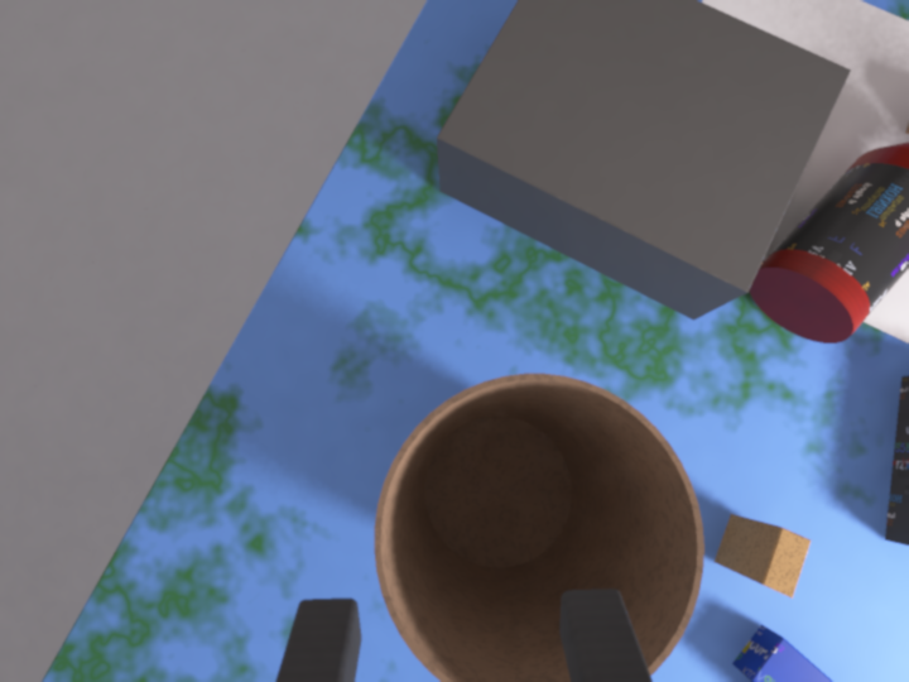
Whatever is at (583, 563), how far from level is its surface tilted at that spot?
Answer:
88°
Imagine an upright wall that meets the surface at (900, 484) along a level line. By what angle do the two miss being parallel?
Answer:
0°
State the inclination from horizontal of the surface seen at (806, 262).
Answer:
38°
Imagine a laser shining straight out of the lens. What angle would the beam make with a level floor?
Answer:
80°
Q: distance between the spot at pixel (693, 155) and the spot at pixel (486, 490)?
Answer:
8.8 inches
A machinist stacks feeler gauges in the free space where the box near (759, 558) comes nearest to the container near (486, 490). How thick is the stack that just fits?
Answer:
3.4 inches
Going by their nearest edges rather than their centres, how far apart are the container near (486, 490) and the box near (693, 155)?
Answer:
4.1 inches
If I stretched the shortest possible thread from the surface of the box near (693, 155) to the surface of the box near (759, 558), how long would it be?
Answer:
4.7 inches
